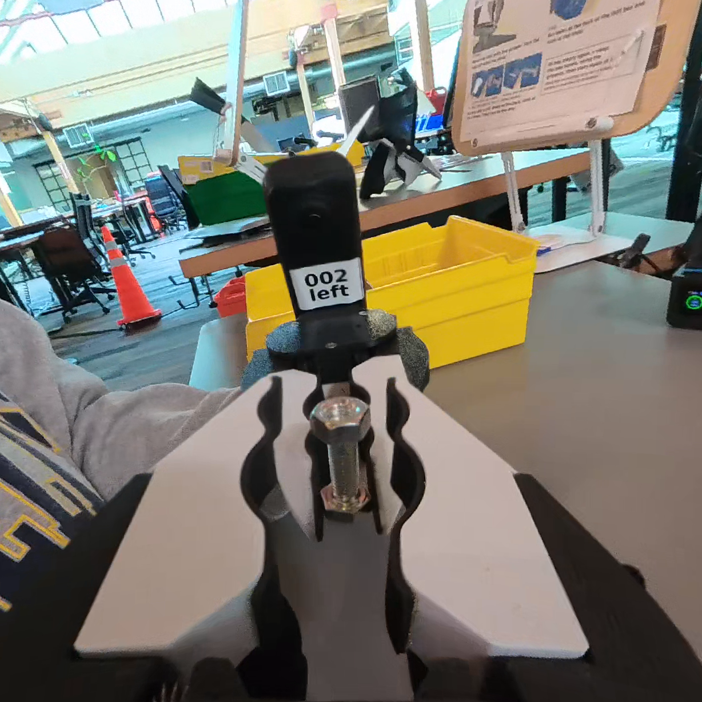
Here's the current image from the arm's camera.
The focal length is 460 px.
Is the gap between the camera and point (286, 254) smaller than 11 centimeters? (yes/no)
No

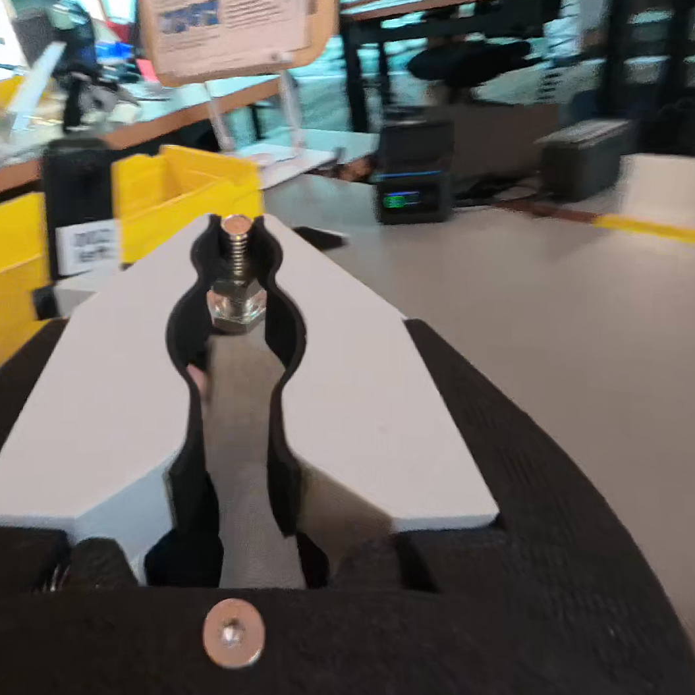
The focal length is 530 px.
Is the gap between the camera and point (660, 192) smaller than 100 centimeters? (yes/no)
Yes

